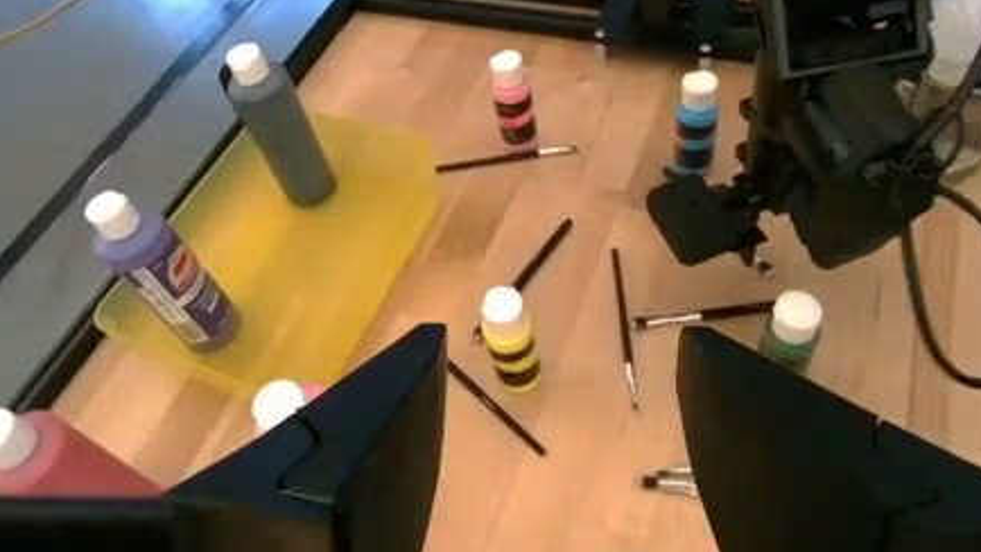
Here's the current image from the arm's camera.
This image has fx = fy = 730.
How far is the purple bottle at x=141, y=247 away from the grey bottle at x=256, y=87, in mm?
About 158 mm

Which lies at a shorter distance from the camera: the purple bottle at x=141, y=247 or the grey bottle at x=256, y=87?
The purple bottle

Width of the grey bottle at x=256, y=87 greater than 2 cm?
Yep

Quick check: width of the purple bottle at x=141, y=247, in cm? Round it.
About 5 cm

